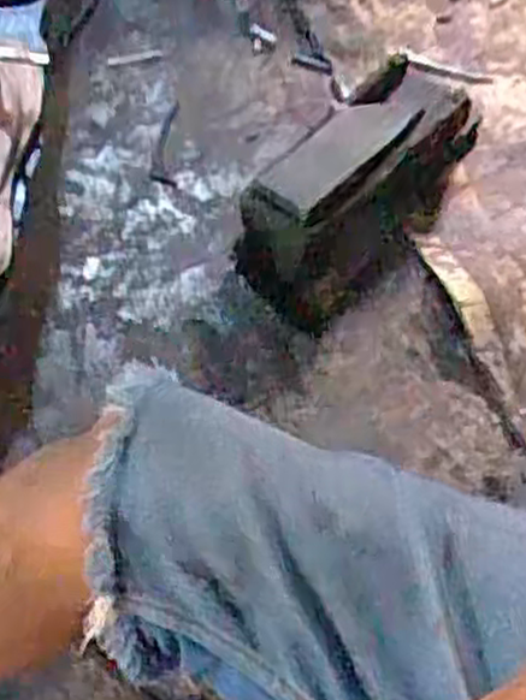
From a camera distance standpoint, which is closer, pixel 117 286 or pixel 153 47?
pixel 117 286

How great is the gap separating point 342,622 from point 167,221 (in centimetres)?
46.5

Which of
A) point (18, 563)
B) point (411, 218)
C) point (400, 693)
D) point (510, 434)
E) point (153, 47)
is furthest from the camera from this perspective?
point (153, 47)

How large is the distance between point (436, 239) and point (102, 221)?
0.910ft

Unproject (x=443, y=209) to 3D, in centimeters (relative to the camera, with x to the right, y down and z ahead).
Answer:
(14.6, -11.3, 78.6)

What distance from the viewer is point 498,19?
919mm

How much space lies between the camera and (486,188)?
80.1 cm

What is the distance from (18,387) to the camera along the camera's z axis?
65.1 cm

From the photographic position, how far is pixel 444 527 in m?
0.433

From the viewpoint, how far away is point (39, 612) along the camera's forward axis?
1.481 ft

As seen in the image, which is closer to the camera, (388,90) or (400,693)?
(400,693)

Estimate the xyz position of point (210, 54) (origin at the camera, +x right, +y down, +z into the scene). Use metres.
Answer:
(-0.052, -0.275, 0.897)

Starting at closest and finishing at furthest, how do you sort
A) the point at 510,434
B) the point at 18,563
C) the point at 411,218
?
the point at 18,563
the point at 510,434
the point at 411,218

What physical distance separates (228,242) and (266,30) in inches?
9.88

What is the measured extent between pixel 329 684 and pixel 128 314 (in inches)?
15.46

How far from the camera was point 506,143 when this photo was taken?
0.833 m

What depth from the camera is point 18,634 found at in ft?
1.489

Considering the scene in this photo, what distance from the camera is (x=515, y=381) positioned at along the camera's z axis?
2.348 feet

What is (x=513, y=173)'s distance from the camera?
0.810 metres

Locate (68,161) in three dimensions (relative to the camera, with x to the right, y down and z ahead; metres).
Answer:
(-0.173, -0.165, 0.824)

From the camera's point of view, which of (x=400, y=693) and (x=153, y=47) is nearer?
(x=400, y=693)

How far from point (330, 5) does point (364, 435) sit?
0.452 metres

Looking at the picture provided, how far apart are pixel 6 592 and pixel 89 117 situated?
0.533 m
